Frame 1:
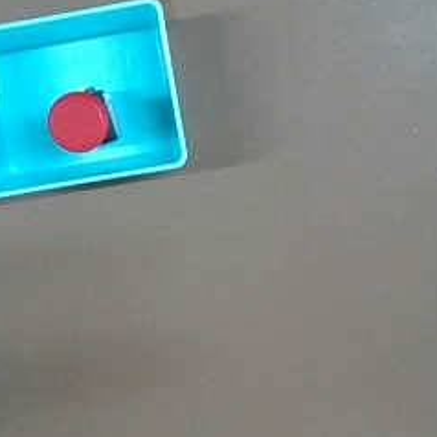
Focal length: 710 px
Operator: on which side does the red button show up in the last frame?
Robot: Left
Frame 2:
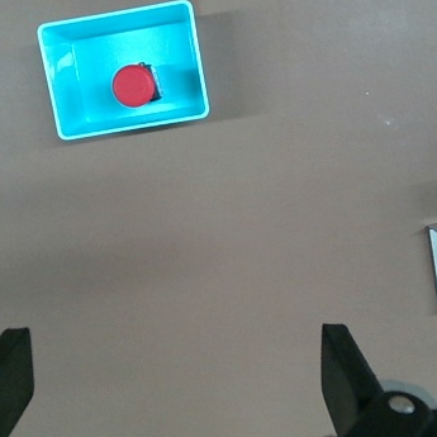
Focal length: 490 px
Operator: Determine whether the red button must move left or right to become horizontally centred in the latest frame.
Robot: Right
